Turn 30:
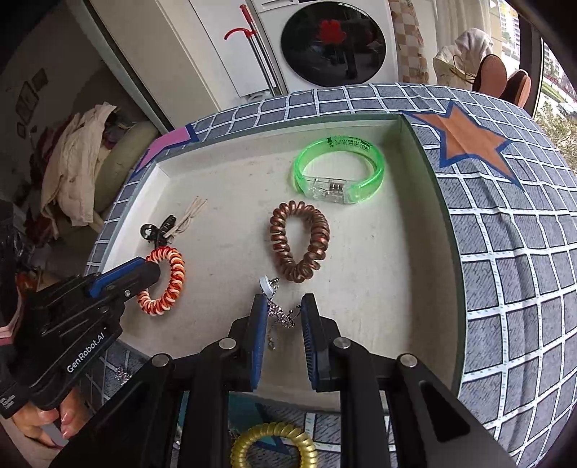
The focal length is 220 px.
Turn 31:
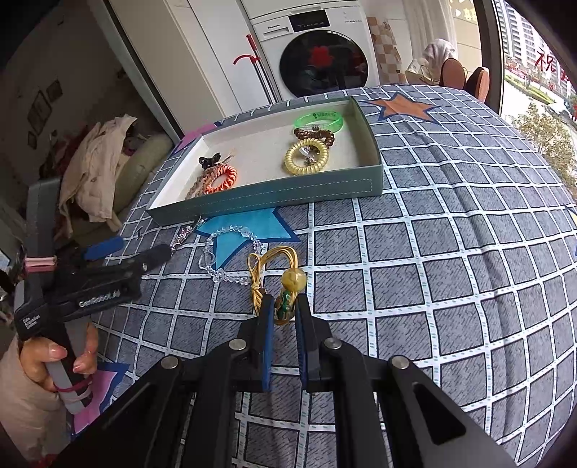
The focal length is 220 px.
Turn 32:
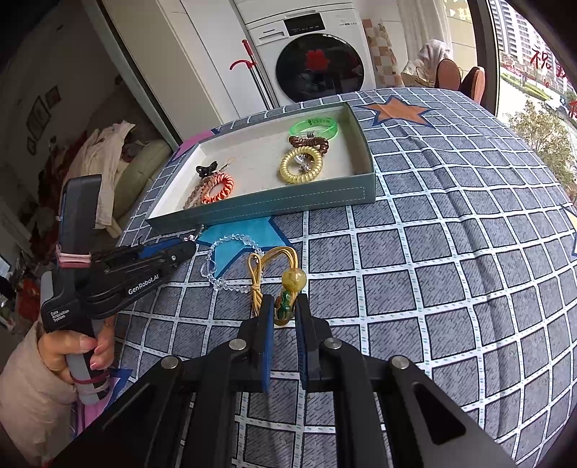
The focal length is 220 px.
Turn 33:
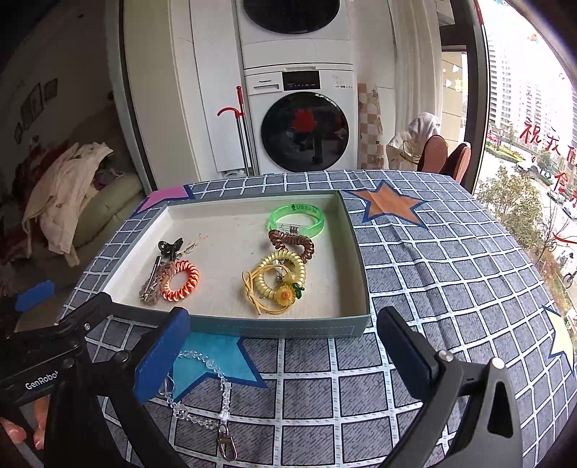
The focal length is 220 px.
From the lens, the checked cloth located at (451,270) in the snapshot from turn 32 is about fourteen centimetres away.
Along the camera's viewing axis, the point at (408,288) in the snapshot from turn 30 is twelve centimetres out.
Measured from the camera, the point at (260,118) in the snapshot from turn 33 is one hundred seven centimetres away.
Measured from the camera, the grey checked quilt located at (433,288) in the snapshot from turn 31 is thirteen centimetres away.
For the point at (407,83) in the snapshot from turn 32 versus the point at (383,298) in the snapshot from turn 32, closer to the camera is the point at (383,298) in the snapshot from turn 32.
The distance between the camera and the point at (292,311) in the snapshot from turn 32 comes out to thirteen centimetres.
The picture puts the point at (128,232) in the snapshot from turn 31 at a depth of thirty-three centimetres.
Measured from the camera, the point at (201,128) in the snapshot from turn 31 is fifty-one centimetres away.
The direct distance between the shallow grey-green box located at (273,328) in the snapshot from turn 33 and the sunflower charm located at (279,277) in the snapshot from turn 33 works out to seven centimetres.
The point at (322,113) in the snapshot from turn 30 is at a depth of twenty-four centimetres.
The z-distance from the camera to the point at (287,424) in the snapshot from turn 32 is eleven centimetres.
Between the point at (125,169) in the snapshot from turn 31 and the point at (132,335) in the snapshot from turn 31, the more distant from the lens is the point at (125,169) in the snapshot from turn 31.
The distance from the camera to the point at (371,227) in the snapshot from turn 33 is twenty-nine centimetres.
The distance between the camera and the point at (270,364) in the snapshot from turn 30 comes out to twelve centimetres.
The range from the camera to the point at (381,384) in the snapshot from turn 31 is six centimetres.
